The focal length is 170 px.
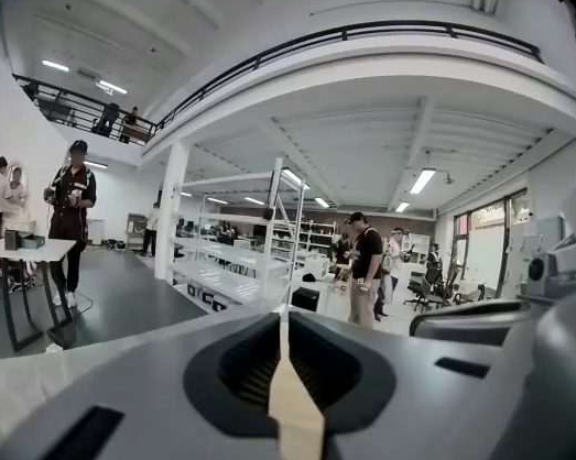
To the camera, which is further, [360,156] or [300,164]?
[300,164]

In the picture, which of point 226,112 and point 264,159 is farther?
point 264,159

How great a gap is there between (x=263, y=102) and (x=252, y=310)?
1841 millimetres

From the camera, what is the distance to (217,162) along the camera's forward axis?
3.780m

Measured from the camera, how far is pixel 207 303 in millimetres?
2060

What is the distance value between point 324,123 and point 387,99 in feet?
2.925

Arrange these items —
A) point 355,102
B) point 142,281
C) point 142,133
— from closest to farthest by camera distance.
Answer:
point 355,102, point 142,281, point 142,133

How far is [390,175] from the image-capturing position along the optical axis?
3.218m

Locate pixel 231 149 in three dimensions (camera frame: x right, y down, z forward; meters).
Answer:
(-1.144, -1.666, 3.108)

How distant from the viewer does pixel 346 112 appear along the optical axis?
174.4cm

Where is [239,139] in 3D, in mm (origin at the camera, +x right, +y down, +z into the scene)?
(-862, -1635, 2697)

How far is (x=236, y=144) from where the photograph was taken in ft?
9.579

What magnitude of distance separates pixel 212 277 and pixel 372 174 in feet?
12.123

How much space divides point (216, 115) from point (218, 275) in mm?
2148

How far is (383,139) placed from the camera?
2.079m

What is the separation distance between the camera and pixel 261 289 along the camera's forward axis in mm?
1394

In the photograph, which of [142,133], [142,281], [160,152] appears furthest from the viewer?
[142,133]

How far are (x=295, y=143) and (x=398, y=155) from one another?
1779 mm

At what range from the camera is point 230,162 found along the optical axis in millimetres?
3799

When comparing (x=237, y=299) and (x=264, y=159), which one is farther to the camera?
(x=264, y=159)

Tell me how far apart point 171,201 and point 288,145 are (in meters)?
2.122

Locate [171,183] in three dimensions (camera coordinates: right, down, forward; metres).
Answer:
(-1.871, -0.761, 2.288)

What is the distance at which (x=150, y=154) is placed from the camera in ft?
9.858
